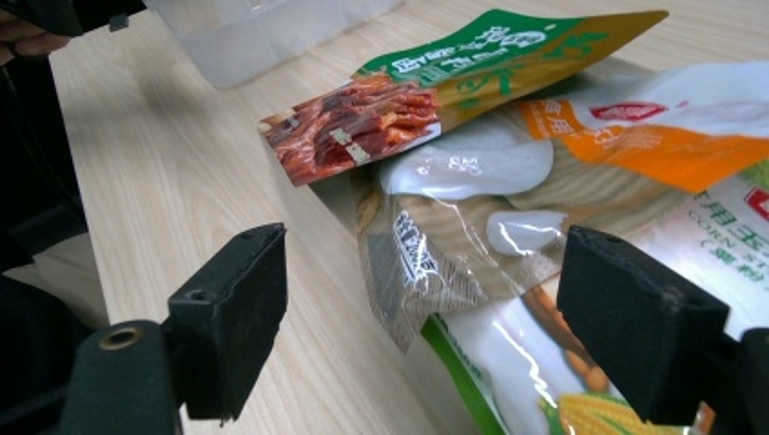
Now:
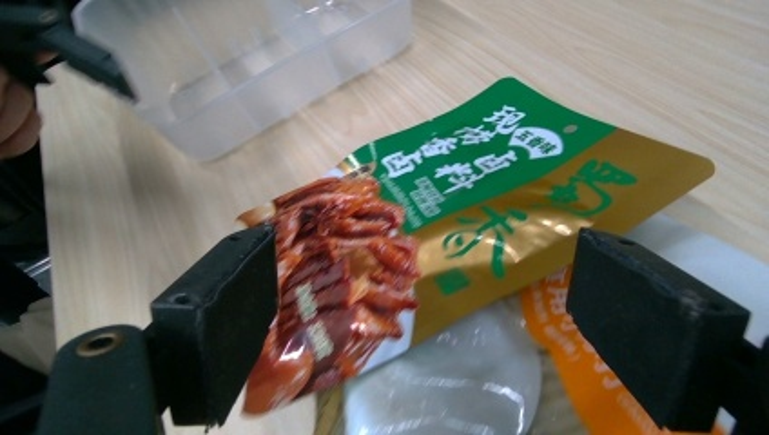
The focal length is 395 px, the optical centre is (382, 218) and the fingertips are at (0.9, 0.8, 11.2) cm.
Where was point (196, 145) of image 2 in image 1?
[217, 71]
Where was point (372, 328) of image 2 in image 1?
[404, 137]
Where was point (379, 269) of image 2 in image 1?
[404, 107]
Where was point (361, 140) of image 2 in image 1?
[370, 58]
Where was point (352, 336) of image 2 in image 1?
[388, 144]
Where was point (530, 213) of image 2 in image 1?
[527, 64]
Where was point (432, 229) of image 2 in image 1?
[446, 83]
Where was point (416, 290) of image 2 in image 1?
[438, 114]
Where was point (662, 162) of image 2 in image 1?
[627, 21]
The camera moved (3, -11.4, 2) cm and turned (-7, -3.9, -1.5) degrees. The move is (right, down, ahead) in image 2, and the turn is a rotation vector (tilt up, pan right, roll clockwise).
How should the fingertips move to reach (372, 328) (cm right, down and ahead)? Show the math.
Same point in image 1: (404, 137)
Lens distortion: small
With the camera's turn undone = (404, 137) rotated by (7, 3.9, 1.5) degrees = (435, 85)
Shift in y = 85 - 328 = -243 px
Pixels from centre = 85 - 218 = -133 px
Depth = (focal length · move down - pixels from centre · move ahead) / shift = (395 · (-11.4) - (-133) · 2) / (-243) = (-4503 - (-266)) / (-243) = -4237 / (-243) = 17.4 cm
Right of the camera = (x - centre x) · depth / focal length = (372 - 382) · 17.4 / 395 = -0.4 cm
Down from the camera = (y - centre y) · depth / focal length = (328 - 218) · 17.4 / 395 = 4.8 cm
From the fingertips = (right, down, depth) - fingertips = (-0.4, 4.8, 17.4) - (0.9, 0.8, 11.2) = (-1.3, 4.0, 6.2) cm
Between the fingers? no
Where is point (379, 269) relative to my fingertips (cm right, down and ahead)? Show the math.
Same point in image 1: (404, 107)
Lens distortion: small
With the camera's turn undone = (404, 107) rotated by (7, 3.9, 1.5) degrees = (436, 53)
Shift in y = 53 - 269 = -216 px
Pixels from centre = 53 - 218 = -165 px
Depth = (focal length · move down - pixels from centre · move ahead) / shift = (395 · (-11.4) - (-165) · 2) / (-216) = (-4503 - (-330)) / (-216) = -4173 / (-216) = 19.3 cm
Right of the camera = (x - centre x) · depth / focal length = (379 - 382) · 19.3 / 395 = -0.1 cm
Down from the camera = (y - centre y) · depth / focal length = (269 - 218) · 19.3 / 395 = 2.5 cm
From the fingertips = (right, down, depth) - fingertips = (-0.1, 2.5, 19.3) - (0.9, 0.8, 11.2) = (-1.0, 1.7, 8.1) cm
Between the fingers? no
